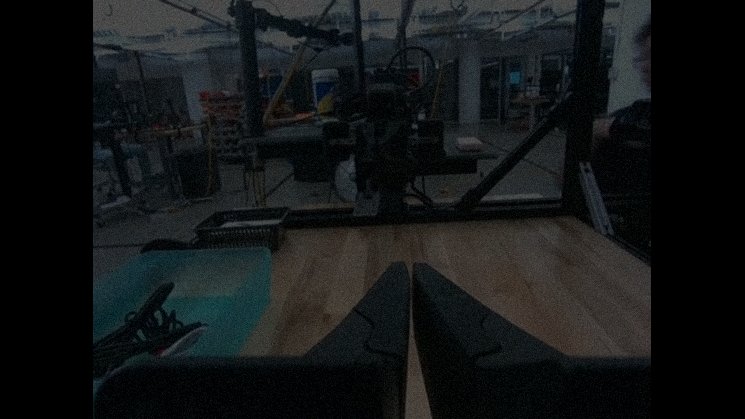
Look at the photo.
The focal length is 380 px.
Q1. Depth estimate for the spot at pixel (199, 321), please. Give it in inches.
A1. Approximately 18 inches

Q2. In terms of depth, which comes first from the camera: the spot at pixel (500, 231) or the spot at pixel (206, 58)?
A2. The spot at pixel (500, 231)

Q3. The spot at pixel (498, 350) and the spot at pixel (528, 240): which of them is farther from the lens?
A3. The spot at pixel (528, 240)

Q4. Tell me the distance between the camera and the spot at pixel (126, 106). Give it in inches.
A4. Approximately 140 inches

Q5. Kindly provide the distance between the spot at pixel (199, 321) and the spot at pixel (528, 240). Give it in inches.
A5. Approximately 21 inches

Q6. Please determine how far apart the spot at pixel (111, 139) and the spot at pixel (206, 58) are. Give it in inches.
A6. Approximately 60 inches

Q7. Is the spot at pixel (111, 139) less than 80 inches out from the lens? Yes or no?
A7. No

